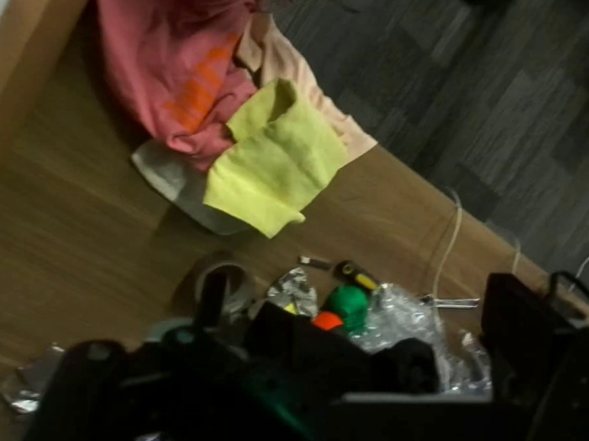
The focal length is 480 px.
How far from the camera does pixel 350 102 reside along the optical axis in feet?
5.302

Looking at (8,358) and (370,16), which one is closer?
(8,358)

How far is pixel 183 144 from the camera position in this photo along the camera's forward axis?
1.987 ft

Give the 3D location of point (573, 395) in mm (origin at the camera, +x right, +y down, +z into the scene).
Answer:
(50, 32, 90)

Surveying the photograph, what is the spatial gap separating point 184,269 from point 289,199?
18.8 centimetres

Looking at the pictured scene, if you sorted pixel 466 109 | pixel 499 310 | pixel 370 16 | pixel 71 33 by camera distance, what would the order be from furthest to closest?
pixel 466 109
pixel 370 16
pixel 71 33
pixel 499 310

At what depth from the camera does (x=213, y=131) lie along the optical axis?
625mm

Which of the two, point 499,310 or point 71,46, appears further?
point 71,46

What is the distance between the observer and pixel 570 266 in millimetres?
2132

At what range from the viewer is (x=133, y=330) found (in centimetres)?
70.0

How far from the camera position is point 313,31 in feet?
4.974

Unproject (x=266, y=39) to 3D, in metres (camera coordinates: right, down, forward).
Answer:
(-0.038, -0.246, 0.655)

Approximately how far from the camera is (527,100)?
1.856 m

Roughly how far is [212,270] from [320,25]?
110.4 centimetres

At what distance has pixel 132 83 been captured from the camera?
57.5cm

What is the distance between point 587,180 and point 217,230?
1.880 m

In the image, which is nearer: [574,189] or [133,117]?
[133,117]

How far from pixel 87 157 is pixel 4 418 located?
0.390 metres

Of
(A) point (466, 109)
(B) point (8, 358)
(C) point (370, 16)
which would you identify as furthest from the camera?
(A) point (466, 109)

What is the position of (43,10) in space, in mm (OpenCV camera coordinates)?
(-184, -154, 345)

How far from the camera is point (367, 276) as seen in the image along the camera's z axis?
2.665 ft

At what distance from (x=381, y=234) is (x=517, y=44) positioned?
133.5 centimetres

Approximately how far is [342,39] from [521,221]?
40.95 inches
